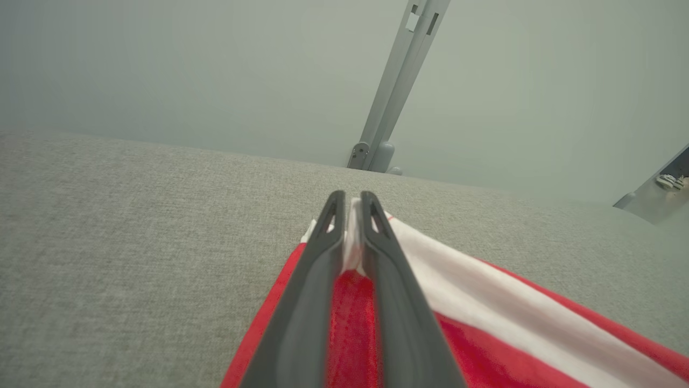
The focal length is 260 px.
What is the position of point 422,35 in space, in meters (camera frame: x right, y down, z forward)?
(0.138, -0.264, 0.459)

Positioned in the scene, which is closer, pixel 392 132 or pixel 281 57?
pixel 281 57

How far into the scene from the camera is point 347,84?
485 millimetres

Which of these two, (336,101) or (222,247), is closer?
(222,247)

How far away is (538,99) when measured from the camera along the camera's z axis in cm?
57.5

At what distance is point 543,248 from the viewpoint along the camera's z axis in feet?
0.772

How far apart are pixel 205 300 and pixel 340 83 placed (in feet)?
1.435

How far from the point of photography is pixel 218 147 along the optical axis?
0.521 metres

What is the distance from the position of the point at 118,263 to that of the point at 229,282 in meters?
0.053

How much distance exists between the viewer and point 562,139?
662mm

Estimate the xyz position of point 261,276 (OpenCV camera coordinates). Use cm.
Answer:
(-4.4, 4.8, 13.9)

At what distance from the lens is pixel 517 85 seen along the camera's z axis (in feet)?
1.791

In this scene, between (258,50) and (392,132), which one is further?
(392,132)

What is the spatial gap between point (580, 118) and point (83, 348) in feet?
2.923

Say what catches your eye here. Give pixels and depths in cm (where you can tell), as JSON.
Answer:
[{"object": "garment", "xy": [484, 302]}, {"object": "grey metal post", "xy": [393, 91], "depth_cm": 51.8}]

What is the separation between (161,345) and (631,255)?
43.1 centimetres

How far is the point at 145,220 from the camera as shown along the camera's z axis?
5.74 inches

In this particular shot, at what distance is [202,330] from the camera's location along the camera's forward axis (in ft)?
0.367
